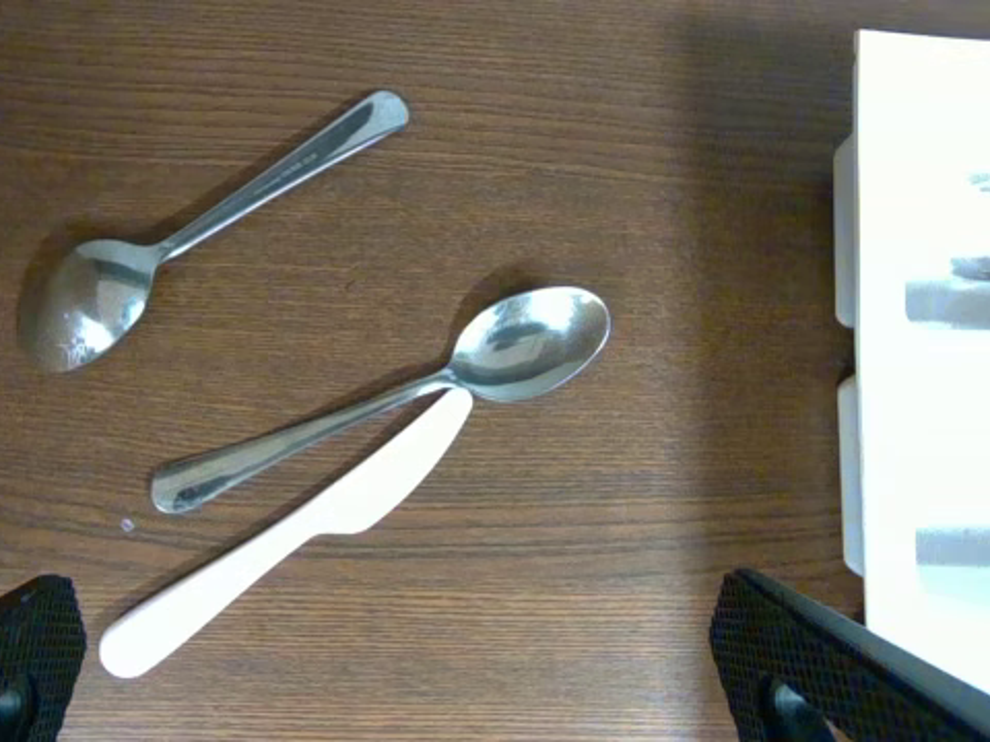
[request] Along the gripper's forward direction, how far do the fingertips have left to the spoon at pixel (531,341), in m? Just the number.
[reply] 0.185
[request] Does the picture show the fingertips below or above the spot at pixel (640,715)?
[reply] above
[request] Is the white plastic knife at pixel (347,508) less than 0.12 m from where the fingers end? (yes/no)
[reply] no
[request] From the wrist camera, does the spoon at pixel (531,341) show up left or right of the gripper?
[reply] right
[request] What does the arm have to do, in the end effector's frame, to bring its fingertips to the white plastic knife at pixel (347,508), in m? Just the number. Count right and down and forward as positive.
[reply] -0.022, 0.095, 0.147
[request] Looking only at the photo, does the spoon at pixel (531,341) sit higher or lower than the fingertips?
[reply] higher
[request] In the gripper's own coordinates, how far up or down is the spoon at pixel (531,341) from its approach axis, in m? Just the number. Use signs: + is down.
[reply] 0.038
